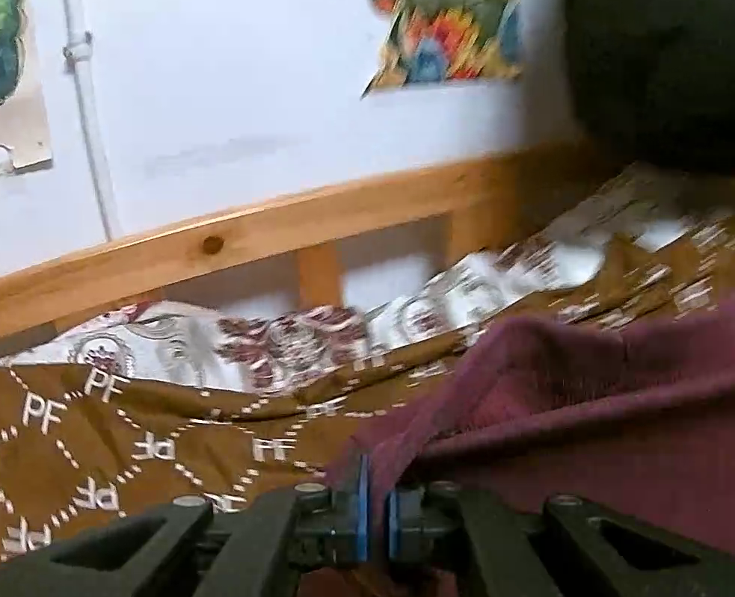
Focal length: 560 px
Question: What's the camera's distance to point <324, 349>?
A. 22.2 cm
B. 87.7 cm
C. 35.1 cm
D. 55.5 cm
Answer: D. 55.5 cm

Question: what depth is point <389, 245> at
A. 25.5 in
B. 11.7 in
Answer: A. 25.5 in

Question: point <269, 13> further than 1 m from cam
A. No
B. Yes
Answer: A. No

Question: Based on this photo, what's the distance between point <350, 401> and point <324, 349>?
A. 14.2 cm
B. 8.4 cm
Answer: B. 8.4 cm

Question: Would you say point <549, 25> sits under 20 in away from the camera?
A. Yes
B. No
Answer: B. No

